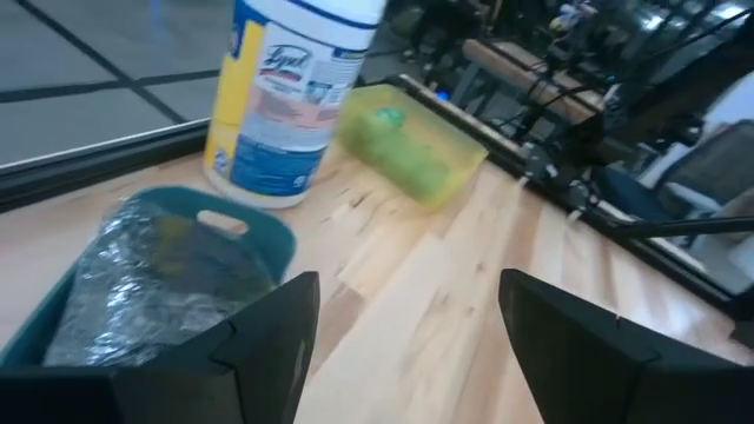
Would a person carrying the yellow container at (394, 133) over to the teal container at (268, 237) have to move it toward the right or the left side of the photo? left
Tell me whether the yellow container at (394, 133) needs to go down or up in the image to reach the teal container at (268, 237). down
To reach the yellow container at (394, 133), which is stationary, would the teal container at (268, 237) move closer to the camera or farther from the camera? farther
